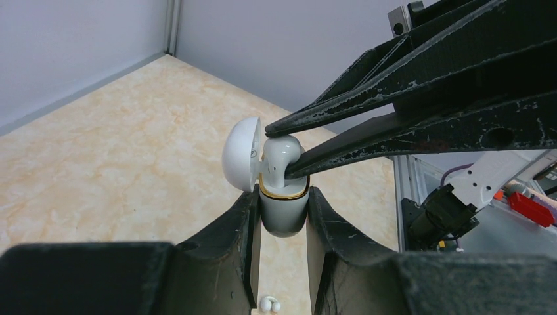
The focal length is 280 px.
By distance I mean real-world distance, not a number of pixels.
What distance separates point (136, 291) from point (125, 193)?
1.571 feet

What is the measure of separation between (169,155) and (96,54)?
292 mm

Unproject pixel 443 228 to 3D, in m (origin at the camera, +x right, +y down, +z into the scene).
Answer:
(0.302, 0.135, 0.532)

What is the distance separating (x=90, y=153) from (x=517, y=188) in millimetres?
1115

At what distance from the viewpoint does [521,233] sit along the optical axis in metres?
0.751

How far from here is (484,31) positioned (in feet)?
0.287

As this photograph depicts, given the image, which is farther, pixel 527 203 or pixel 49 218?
pixel 527 203

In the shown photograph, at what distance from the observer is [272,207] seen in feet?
0.391

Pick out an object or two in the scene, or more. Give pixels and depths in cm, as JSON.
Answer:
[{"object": "tabletop", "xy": [118, 150], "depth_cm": 50.1}, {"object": "case", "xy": [284, 220], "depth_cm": 12.1}, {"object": "earbud", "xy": [286, 155], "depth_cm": 11.9}]

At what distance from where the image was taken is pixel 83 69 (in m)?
0.587

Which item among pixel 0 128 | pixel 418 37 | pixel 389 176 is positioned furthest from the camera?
pixel 389 176

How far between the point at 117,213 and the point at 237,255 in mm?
425

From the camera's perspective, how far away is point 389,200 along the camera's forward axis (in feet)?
2.187

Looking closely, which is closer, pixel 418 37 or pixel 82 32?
pixel 418 37

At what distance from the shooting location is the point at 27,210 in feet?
1.243

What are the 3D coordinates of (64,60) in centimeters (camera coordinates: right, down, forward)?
(-41.5, -18.5, 53.1)

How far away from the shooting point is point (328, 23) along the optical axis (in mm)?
701

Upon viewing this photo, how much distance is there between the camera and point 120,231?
402mm
